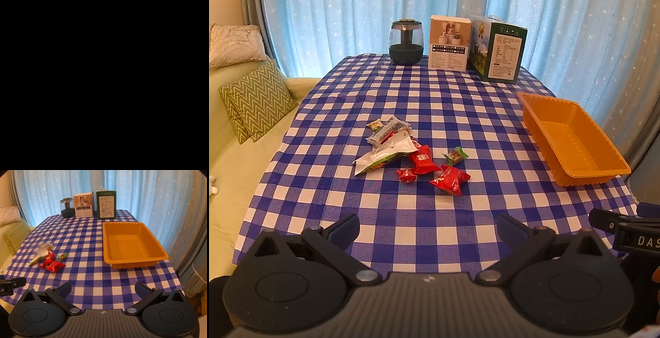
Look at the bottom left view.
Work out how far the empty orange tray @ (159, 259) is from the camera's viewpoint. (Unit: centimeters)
26.6 centimeters
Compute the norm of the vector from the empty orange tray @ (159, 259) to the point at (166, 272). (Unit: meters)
0.087 meters
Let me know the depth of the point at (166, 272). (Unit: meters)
0.303 meters
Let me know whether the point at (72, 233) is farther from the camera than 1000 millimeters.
No
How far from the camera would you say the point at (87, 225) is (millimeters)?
577 millimeters
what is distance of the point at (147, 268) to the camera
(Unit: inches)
12.8 inches
